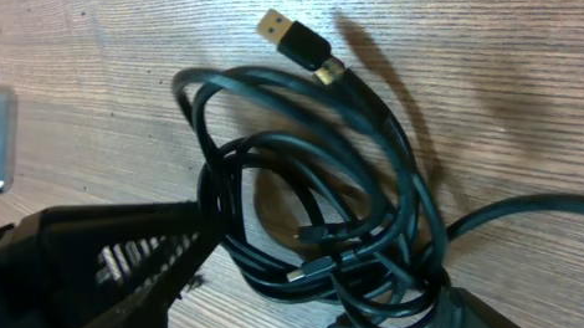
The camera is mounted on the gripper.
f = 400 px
1. Estimate the distance from the camera to point (387,201). Use centimeters.
18.9
2. How far is point (311,273) to point (124,123)? Use centimeters.
19.2
3. Which one is farther, camera-wise: point (124,123) or point (511,227)?
point (124,123)
4. Please determine how far apart point (501,141) and point (387,201) are. Use centimeters.
5.6
5. What distance separates point (372,203) from the camera? Use centimeters.
18.9
